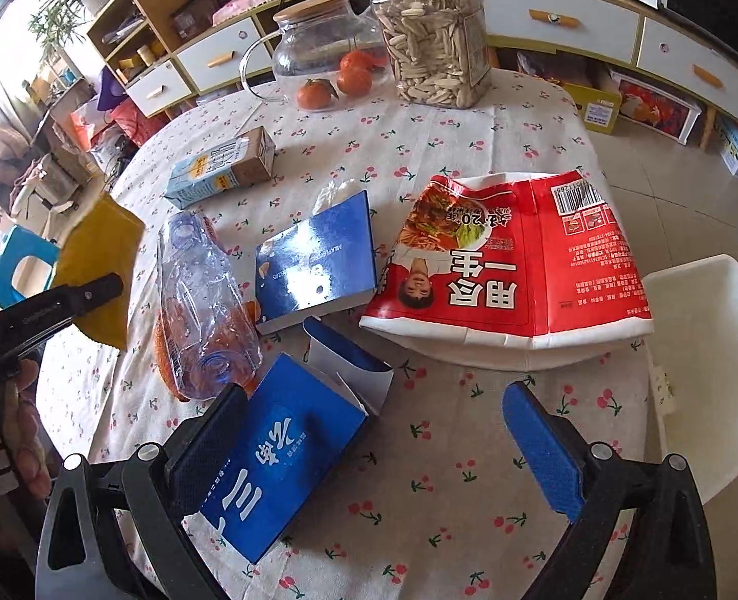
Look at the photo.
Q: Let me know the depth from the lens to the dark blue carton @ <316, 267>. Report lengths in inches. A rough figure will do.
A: about 7 inches
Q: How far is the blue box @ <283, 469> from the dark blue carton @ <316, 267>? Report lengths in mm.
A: about 104 millimetres
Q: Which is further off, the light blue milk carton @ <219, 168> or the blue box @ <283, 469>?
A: the light blue milk carton
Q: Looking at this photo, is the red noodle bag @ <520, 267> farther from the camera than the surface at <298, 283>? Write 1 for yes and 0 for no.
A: 0
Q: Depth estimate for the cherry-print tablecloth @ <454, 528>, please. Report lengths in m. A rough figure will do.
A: about 0.13 metres
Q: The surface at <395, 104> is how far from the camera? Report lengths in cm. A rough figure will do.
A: about 28 centimetres
